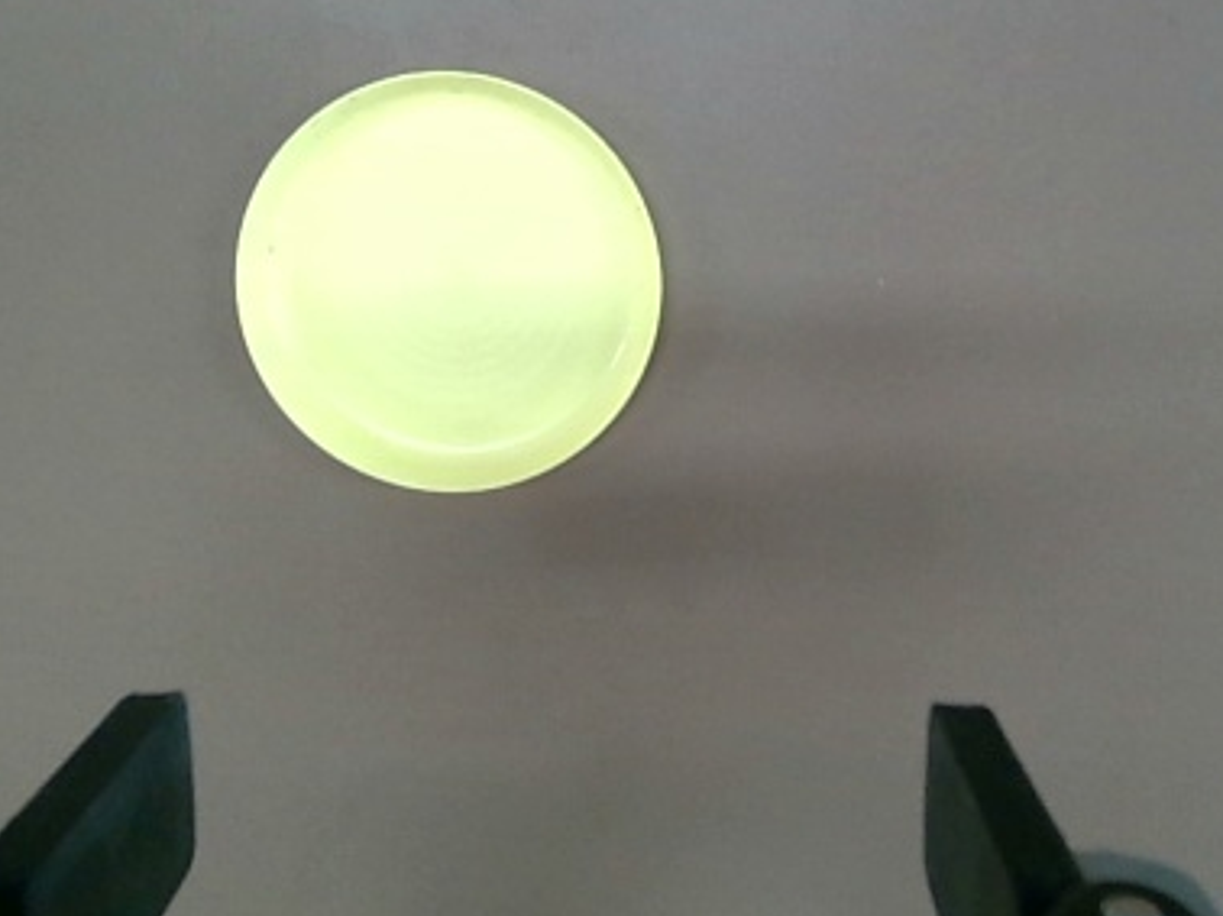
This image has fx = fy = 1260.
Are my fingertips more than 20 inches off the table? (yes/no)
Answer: no
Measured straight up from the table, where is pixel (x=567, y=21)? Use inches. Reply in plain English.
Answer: Its height is 0.0 inches.
